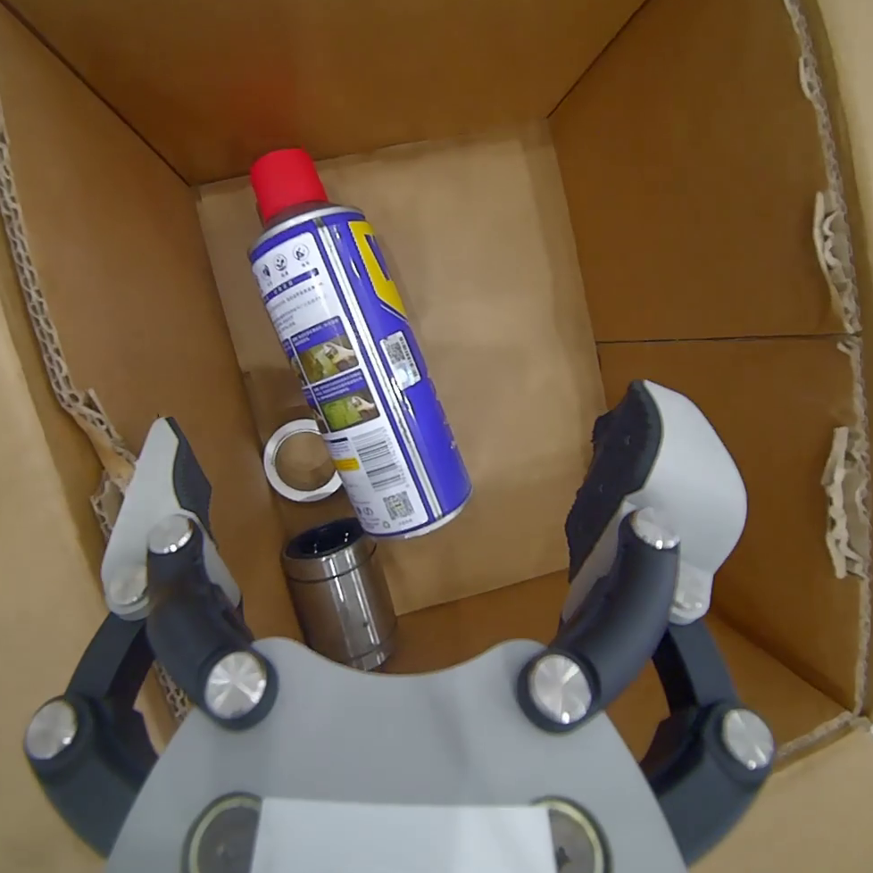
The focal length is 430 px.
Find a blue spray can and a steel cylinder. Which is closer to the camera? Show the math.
Blue spray can: pixel (357, 360), depth ≈ 19.4 cm
Steel cylinder: pixel (343, 591), depth ≈ 21.8 cm
Compare the depths: 19.4 < 21.8
Closer: blue spray can
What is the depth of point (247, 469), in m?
0.219
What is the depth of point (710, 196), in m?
0.160
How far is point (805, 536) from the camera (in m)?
0.153
